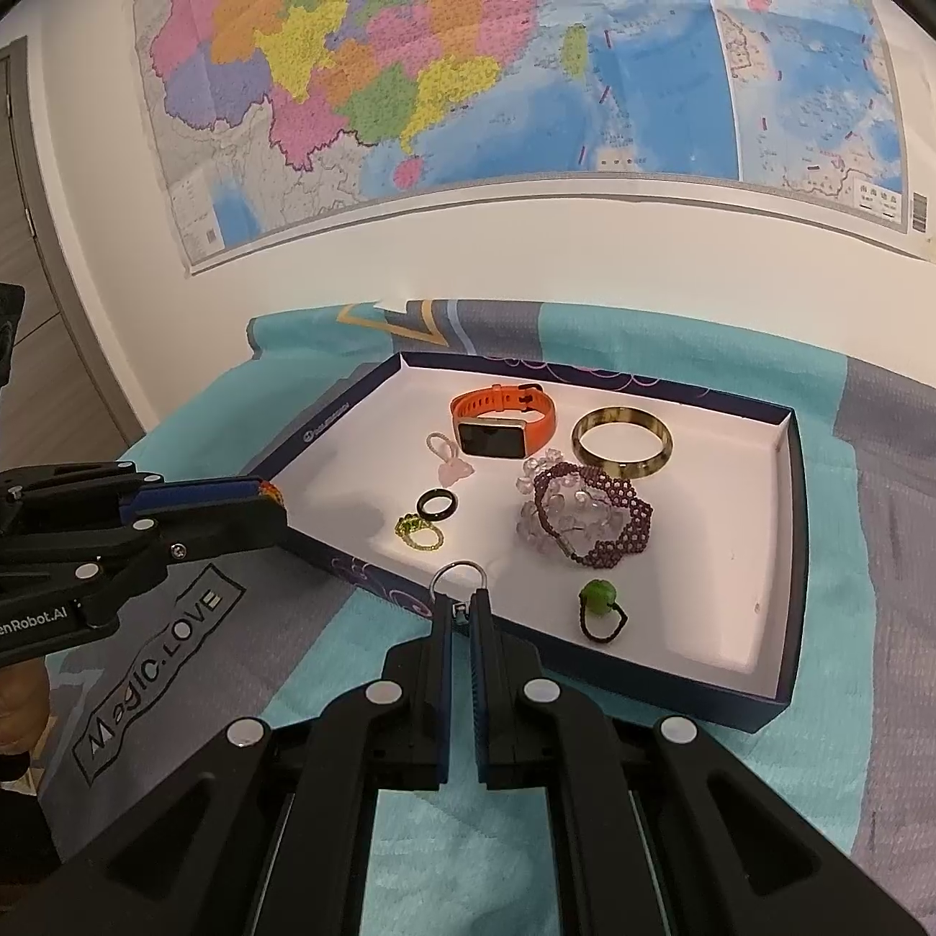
Q: Trimming the image from the bottom edge upward, which of the map or the orange watch stays visible longer?
A: the map
Q: Sorting the map and the orange watch by pixel row counted from the top, largest first, which ends up first in the list: the orange watch or the map?
A: the orange watch
